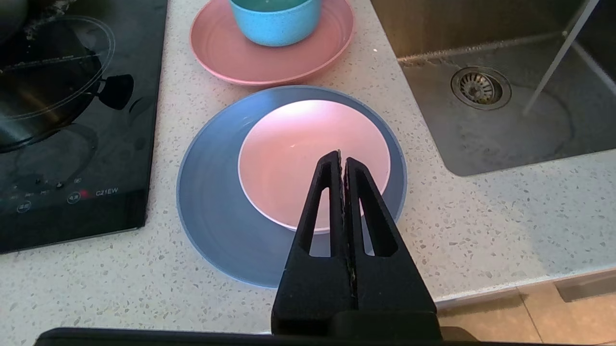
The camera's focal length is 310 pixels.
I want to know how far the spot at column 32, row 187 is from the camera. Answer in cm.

30.0 cm

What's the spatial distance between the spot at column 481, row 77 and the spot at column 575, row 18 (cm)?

22.8 cm

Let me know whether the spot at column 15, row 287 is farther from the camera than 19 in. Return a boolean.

false

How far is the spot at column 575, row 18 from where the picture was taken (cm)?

62.3 cm

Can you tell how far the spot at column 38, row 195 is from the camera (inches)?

11.6 in

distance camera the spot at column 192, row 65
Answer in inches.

14.7 in

